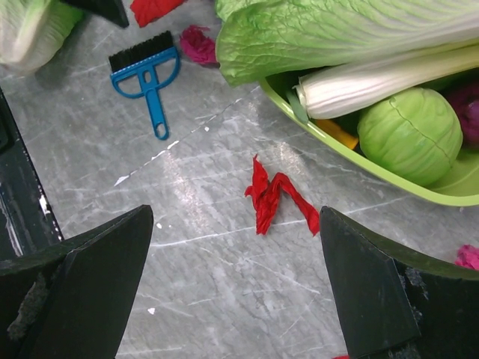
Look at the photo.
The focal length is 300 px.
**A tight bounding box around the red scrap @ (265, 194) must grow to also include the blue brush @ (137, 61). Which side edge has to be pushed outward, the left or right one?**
left

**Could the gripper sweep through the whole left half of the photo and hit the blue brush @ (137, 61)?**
yes

